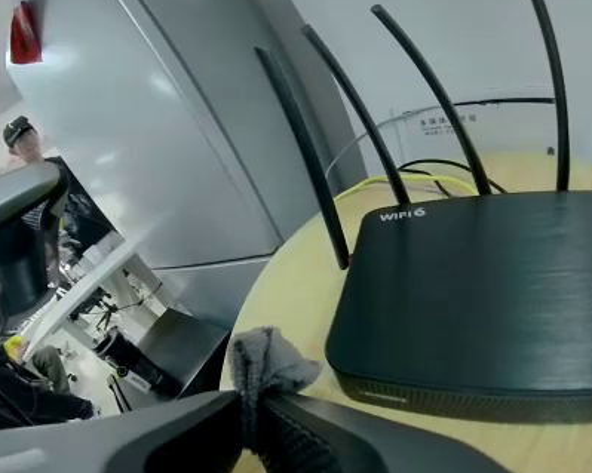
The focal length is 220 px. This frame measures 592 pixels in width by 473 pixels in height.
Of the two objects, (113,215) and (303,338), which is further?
(113,215)

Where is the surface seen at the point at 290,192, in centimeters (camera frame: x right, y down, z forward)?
(-1.1, -9.1, 46.3)

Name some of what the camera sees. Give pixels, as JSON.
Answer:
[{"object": "small grey cloth", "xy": [267, 359]}, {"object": "router", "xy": [525, 303]}]

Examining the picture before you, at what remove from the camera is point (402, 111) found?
0.396 metres

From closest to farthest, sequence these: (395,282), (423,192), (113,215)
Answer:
(395,282)
(423,192)
(113,215)

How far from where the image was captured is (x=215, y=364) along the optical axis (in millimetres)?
465

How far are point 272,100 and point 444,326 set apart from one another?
0.522 metres

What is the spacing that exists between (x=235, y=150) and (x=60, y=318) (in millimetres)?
864

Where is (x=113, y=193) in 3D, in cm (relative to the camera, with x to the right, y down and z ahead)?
(-41.6, -12.1, 42.7)

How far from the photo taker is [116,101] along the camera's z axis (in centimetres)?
27.3

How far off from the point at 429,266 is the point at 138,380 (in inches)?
23.75

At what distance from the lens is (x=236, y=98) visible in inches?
14.07

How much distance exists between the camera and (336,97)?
1.943 feet

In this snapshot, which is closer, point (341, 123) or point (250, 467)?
point (250, 467)

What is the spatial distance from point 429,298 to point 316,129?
65.3 cm

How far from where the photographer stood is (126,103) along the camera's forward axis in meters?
0.273

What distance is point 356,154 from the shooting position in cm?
66.5

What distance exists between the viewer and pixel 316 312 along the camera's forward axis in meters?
0.188
